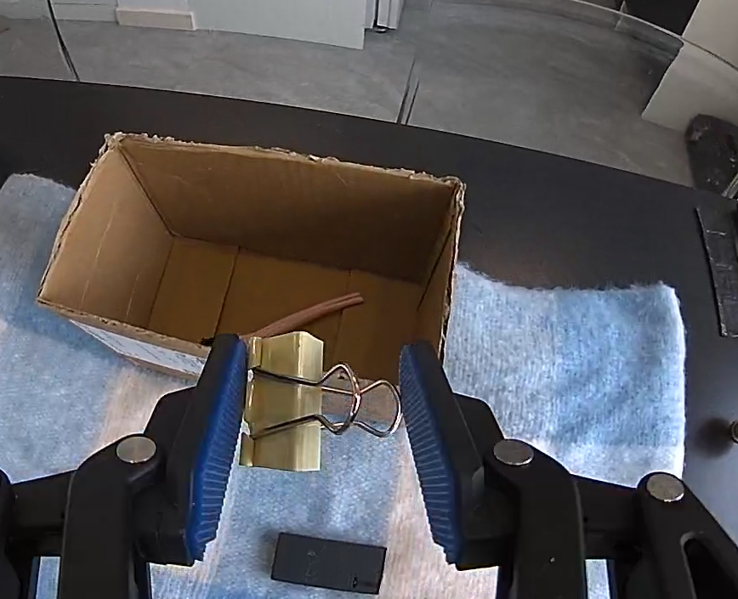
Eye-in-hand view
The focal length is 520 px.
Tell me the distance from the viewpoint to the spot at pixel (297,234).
Estimated at 33.1 cm.
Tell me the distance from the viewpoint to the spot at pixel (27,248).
Estimated at 34.8 cm.
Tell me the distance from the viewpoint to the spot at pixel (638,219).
Estimated at 42.8 cm.
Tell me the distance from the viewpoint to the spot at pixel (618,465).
Estimated at 34.1 cm.
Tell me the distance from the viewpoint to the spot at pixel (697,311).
Estimated at 39.9 cm.
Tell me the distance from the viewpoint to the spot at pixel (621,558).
Estimated at 7.1 cm.
